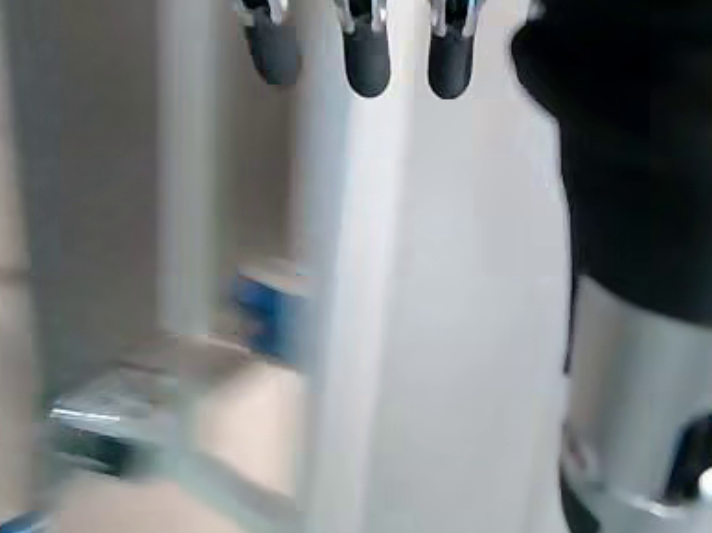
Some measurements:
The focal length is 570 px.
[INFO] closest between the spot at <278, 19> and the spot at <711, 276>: the spot at <711, 276>
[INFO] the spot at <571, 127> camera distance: 6 centimetres
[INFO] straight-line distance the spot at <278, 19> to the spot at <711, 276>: 14 centimetres
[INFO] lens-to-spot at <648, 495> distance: 8 centimetres
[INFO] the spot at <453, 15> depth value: 17 centimetres
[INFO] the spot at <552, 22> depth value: 6 centimetres
